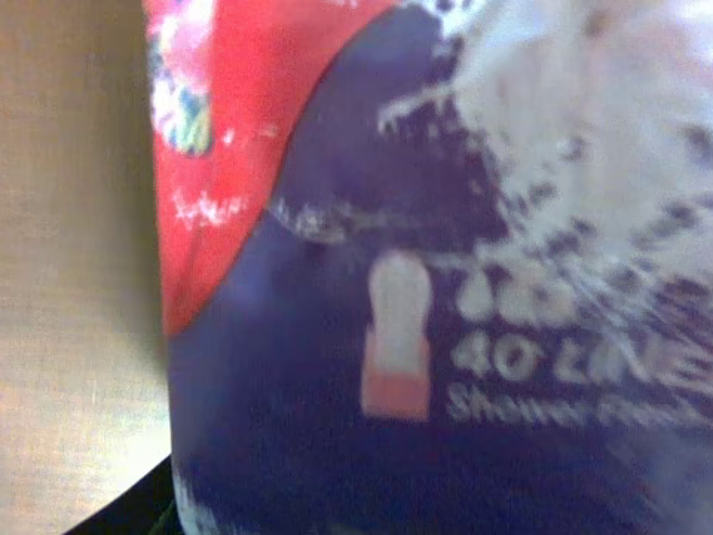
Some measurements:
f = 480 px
The point at (162, 489) lies at roughly 2.5 in from the camera.
The Euclidean distance from the point at (158, 195) to the point at (528, 40) measures 3.4 in.
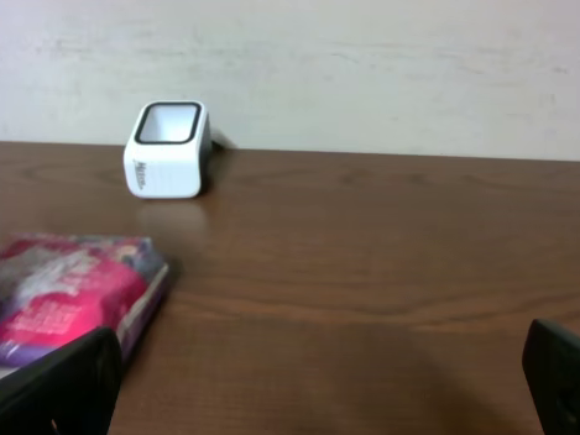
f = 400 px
The point at (165, 419) lies at roughly 10.0 in from the camera.
The Euclidean distance from the point at (186, 314) to the point at (97, 352) measures 10.0 in.
